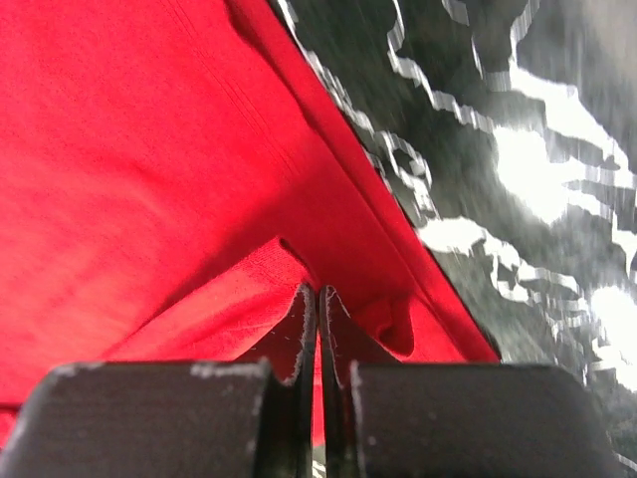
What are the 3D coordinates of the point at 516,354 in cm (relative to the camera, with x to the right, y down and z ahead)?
(9.7, 5.6, 19.5)

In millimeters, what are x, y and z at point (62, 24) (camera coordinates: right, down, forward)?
(-108, -91, 161)

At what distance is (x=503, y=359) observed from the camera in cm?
19.9

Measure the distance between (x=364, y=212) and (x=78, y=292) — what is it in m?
0.209

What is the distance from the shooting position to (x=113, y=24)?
15.5 cm

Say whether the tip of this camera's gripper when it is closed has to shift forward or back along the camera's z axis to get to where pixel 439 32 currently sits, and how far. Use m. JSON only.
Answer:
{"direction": "back", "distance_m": 0.019}

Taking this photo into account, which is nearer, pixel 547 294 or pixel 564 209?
pixel 564 209

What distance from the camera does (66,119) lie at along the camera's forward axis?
0.185 meters

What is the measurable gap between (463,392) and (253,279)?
0.581ft

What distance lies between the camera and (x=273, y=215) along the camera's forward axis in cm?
18.5

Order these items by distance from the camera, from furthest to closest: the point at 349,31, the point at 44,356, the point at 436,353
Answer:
the point at 44,356, the point at 436,353, the point at 349,31

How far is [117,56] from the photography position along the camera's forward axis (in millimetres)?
162

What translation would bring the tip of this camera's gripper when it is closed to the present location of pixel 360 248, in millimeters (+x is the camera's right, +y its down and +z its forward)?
(20, -17, 32)

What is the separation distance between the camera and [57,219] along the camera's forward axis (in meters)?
0.225

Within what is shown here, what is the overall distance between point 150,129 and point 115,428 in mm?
173

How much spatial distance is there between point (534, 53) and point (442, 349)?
0.134 metres

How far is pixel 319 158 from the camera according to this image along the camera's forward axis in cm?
16.3

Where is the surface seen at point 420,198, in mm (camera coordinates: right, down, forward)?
(41, -19, 164)

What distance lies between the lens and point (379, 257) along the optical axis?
0.182 m

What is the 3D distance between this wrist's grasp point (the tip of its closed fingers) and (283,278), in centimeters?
5.1

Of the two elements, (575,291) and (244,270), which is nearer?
(575,291)

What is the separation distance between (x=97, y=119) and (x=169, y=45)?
0.057m

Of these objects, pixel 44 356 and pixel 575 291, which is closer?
pixel 575 291

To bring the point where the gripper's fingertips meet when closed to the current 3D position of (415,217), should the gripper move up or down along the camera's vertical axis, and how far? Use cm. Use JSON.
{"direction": "up", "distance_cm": 3.1}

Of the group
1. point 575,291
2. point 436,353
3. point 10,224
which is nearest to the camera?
point 575,291

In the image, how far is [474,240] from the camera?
168 millimetres

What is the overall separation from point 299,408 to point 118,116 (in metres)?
0.177
